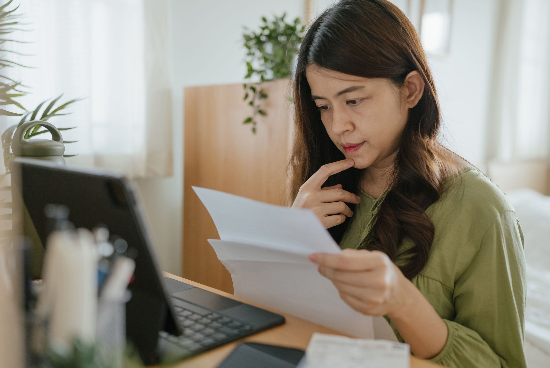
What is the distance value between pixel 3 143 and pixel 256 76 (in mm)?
1474

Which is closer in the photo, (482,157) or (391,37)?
(391,37)

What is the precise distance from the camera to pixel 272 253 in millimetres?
616

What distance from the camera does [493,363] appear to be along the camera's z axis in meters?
0.70

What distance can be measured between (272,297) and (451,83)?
113 inches

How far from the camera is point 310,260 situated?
1.81ft

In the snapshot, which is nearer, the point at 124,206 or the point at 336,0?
the point at 124,206

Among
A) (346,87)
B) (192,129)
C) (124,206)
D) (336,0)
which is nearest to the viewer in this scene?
(124,206)

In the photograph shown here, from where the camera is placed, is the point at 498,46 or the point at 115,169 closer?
the point at 115,169

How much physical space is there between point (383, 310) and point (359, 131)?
0.44 metres

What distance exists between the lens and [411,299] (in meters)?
0.62

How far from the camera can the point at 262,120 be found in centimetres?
178

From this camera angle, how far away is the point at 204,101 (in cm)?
198

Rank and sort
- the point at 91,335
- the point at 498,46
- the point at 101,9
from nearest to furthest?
1. the point at 91,335
2. the point at 101,9
3. the point at 498,46

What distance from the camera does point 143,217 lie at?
0.41 metres

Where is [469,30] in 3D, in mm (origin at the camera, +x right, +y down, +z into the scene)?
(1383, -1084, 3207)

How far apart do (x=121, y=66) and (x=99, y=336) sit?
1.60 m

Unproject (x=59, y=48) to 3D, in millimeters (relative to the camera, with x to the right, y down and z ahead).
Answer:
(-762, -477, 1601)

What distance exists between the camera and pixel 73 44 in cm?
163

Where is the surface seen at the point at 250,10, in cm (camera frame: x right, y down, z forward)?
(-12, -88, 229)

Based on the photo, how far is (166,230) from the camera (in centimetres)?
218

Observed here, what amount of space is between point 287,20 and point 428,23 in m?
1.09

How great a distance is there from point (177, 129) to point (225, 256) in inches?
60.9
